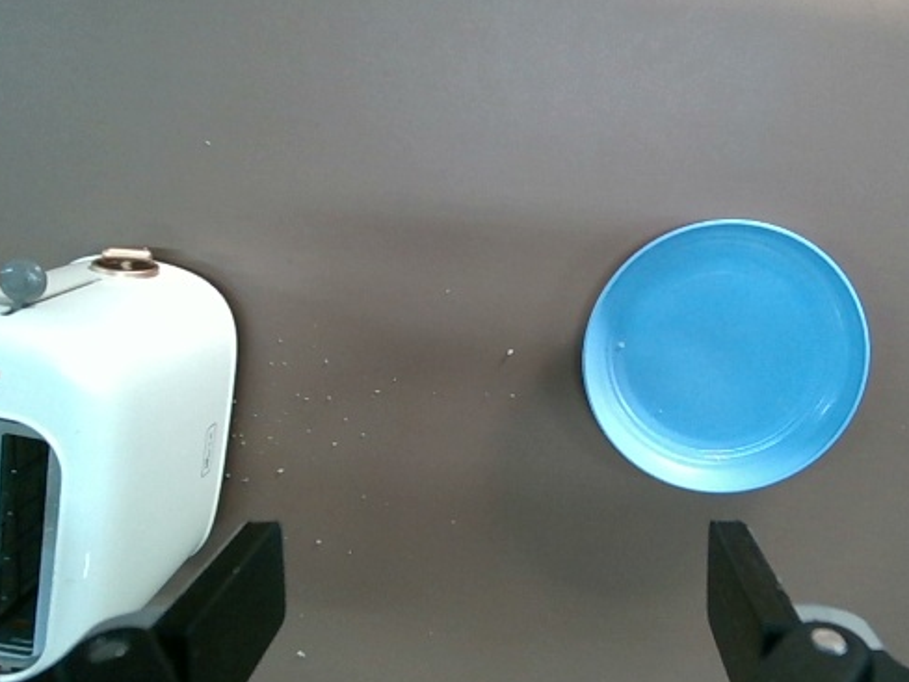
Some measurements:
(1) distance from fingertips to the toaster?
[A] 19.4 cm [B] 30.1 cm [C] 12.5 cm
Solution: [B]
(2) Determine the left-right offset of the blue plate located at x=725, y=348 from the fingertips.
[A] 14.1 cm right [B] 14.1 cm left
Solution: [A]
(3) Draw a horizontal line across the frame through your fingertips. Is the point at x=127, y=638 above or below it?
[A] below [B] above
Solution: [A]
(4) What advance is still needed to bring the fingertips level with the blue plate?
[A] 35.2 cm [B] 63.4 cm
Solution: [A]
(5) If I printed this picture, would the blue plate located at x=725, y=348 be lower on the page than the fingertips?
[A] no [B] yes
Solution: [A]
